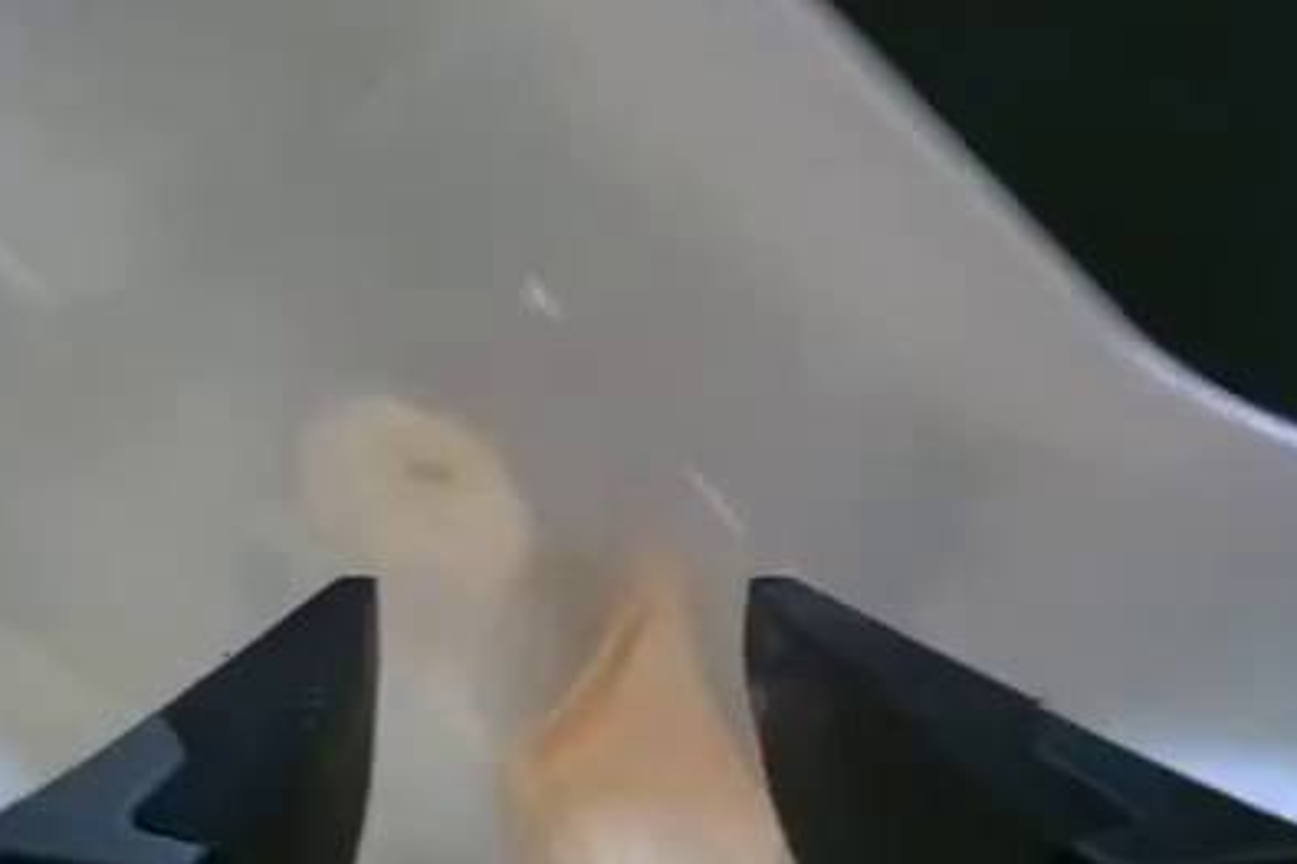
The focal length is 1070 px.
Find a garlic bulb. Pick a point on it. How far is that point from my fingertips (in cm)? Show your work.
Where the fingertips would meet: pixel (595, 644), depth: about 10.9 cm
Garlic bulb: pixel (648, 842), depth: about 19.0 cm
Ahead = object depth - fingertip depth = 19.0 - 10.9 = 8.1 cm
Right of the fingertips: about 1.7 cm
Down from the fingertips: about 4.9 cm
Straight-line distance = sqrt(ahead^2 + right^2 + down^2) = sqrt(8.1^2 + 1.7^2 + 4.9^2) = 9.6 cm
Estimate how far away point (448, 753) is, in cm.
19.1
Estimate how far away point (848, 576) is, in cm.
19.1
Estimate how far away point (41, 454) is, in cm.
17.6
